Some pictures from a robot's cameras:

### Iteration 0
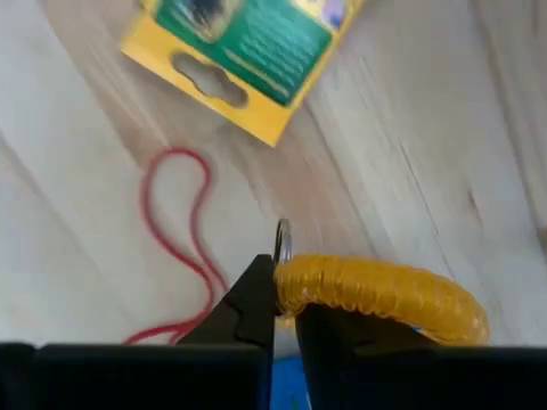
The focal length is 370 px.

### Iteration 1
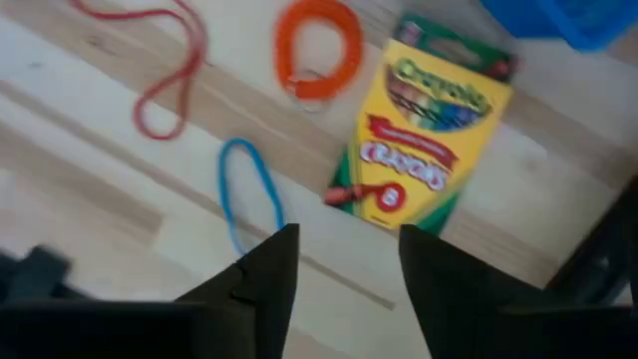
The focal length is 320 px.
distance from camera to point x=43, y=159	20.3 centimetres.
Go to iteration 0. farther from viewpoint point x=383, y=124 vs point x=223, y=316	Point x=383, y=124.
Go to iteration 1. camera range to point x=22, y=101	19.6 centimetres.
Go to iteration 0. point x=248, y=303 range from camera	7.2 centimetres.
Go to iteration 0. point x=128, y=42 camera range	13.3 centimetres.
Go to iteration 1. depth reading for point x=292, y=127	19.1 centimetres.
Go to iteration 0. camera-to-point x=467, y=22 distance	16.2 centimetres.
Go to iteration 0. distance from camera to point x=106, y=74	15.0 centimetres.
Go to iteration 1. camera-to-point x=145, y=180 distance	20.3 centimetres.
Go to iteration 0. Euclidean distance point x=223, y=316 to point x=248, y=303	0.7 centimetres.
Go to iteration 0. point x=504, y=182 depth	18.4 centimetres.
